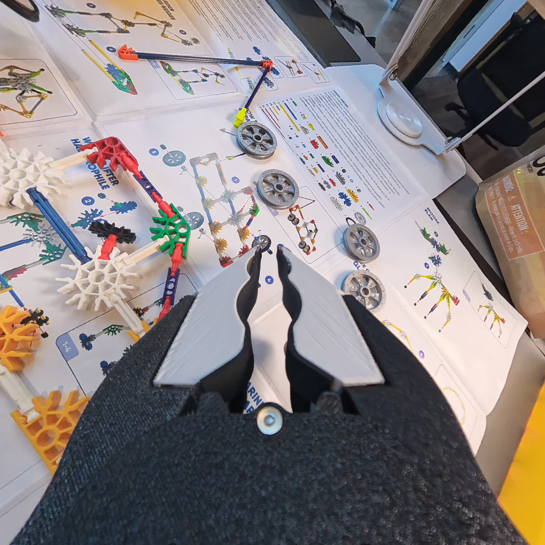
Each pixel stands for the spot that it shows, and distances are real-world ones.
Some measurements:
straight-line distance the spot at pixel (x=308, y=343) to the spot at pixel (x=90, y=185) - 0.176m
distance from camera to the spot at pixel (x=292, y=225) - 0.201m
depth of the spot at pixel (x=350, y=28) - 0.390m
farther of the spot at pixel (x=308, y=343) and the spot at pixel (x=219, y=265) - the spot at pixel (x=219, y=265)
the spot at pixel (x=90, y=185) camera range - 0.153m
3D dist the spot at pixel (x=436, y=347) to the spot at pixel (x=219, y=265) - 0.207m
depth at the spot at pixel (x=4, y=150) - 0.134m
